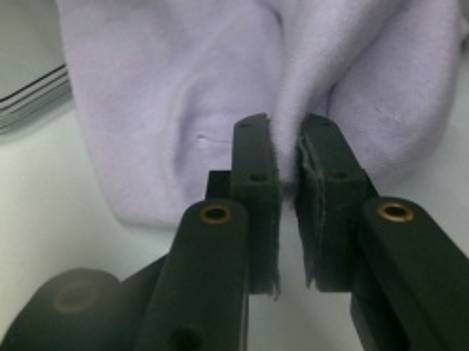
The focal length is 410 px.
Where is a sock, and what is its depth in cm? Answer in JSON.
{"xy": [169, 27], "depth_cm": 16.6}
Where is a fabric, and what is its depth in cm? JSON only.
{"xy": [204, 48], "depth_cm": 16.1}
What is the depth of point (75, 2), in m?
0.178
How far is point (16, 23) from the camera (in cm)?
17.7
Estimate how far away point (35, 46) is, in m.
0.170
